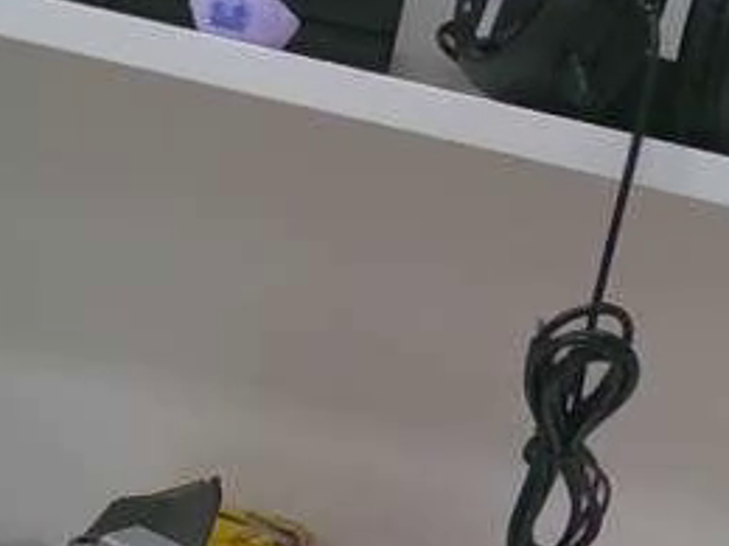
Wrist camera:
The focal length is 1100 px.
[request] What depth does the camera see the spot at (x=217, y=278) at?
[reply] 26.3 in.
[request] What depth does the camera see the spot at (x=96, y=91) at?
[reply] 25.8 in.
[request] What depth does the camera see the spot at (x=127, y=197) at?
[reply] 26.1 in.
